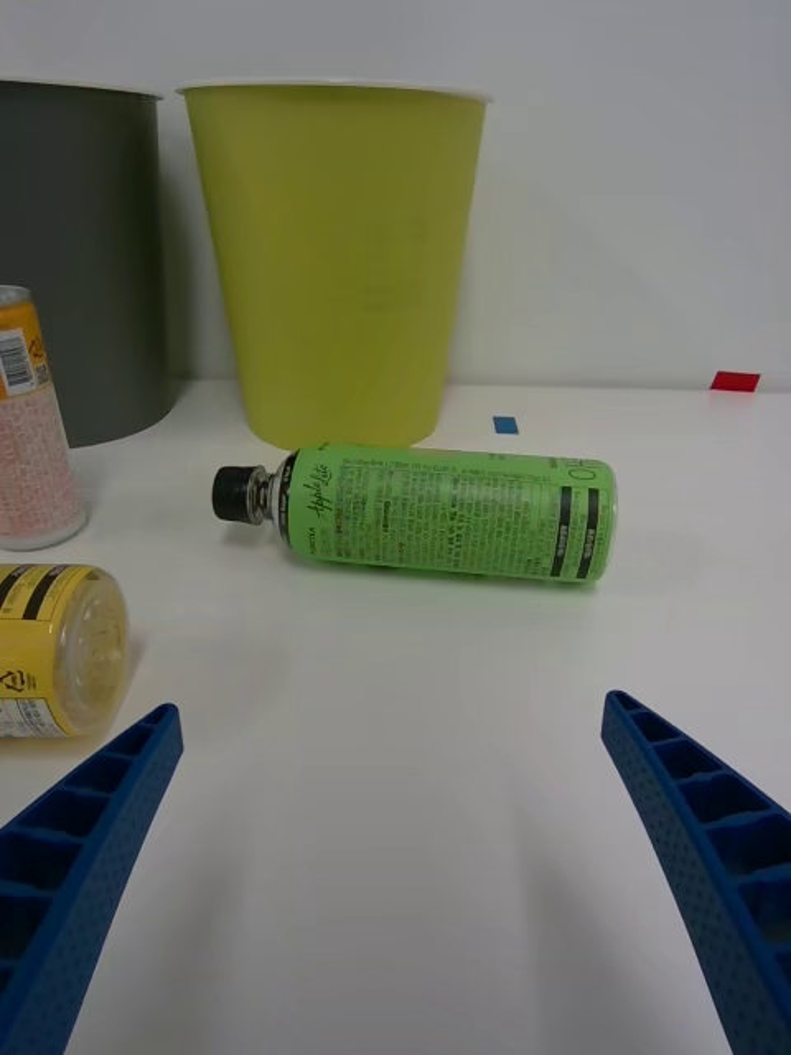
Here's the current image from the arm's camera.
[request] Am I right that the green-label bottle at pixel [434, 510] is wider than 140 millimetres? True or false?
[reply] false
[request] Measure longest side of the green-label bottle at pixel [434, 510]. No need to be exact.
[reply] 206 millimetres
[request] If I'm looking through this camera, how far away is the yellow-label bottle at pixel [55, 647]? No need to be exact.
[reply] 216 millimetres
[request] i need the depth for the gray bin at pixel [74, 257]
No need to be exact.
[reply] 420 millimetres
[request] Straight-line distance, the orange-and-pink can at pixel [35, 437] to the green-label bottle at pixel [434, 510]? No need to be exact.
[reply] 210 millimetres
